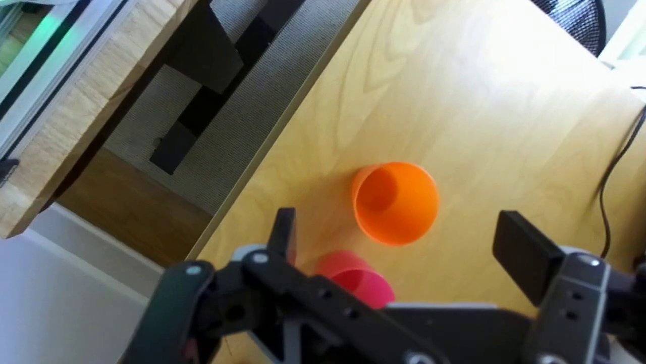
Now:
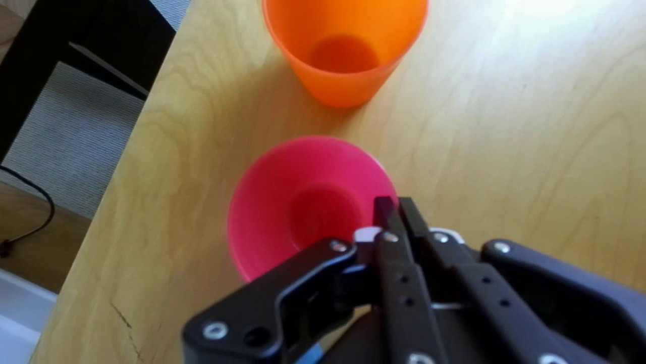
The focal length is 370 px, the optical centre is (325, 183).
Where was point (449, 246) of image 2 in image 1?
on the gripper
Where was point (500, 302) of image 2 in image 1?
on the gripper
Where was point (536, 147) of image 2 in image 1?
[468, 257]
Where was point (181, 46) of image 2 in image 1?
[278, 150]
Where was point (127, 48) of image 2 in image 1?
[192, 59]
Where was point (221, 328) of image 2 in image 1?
on the gripper
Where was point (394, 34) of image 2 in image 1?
[412, 194]
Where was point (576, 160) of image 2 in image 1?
[486, 268]
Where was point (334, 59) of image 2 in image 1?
[371, 182]
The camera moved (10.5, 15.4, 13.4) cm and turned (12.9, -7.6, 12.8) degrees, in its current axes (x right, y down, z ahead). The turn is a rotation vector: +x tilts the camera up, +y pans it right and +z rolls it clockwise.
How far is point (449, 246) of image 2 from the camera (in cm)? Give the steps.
Same point in image 1: it moves with the camera, so can't triangulate
Estimated depth ≈ 12.2 cm
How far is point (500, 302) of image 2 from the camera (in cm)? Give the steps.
Same point in image 1: it moves with the camera, so can't triangulate
Estimated depth ≈ 8.8 cm
